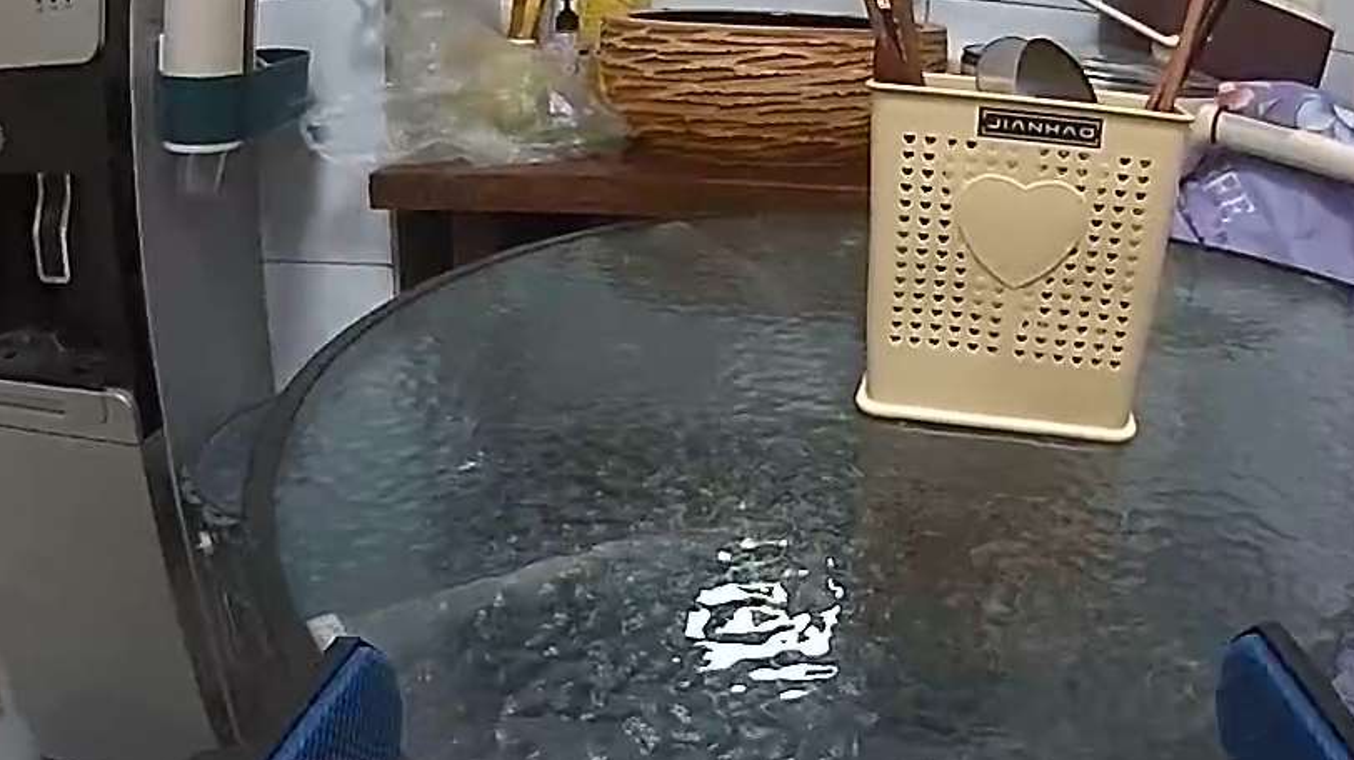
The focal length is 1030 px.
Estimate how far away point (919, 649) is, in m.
0.319
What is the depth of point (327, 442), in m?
0.426
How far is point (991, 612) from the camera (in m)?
0.340
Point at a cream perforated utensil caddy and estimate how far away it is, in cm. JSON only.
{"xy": [1007, 259], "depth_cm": 44.4}
